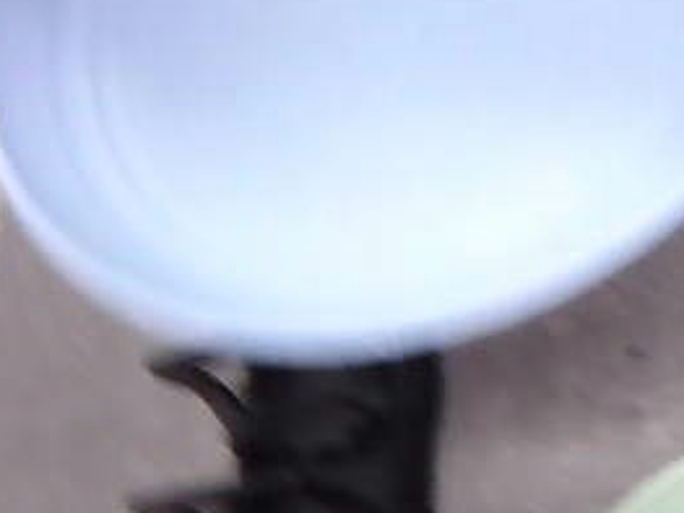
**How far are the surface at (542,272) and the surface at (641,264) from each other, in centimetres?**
About 22.7 centimetres apart.

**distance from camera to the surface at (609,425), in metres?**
Approximately 0.450 metres.

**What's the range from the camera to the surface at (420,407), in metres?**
Depth: 0.513 metres.

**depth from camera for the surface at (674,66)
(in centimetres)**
Roughly 26.0 centimetres from the viewpoint.

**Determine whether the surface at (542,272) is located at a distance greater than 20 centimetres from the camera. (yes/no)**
Yes

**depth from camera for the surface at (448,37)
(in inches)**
About 11.3 inches.

